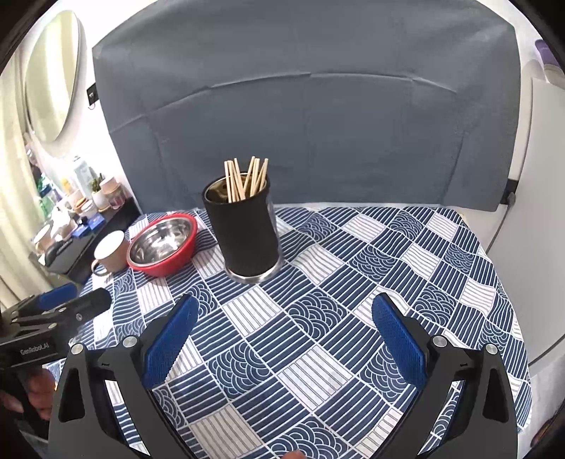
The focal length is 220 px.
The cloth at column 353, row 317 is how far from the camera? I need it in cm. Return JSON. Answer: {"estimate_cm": 29.9}
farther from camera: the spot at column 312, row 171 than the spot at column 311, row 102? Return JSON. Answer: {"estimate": true}
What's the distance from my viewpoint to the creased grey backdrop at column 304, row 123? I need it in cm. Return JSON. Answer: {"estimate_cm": 40.0}
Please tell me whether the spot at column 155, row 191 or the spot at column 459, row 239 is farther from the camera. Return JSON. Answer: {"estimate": "spot at column 155, row 191"}
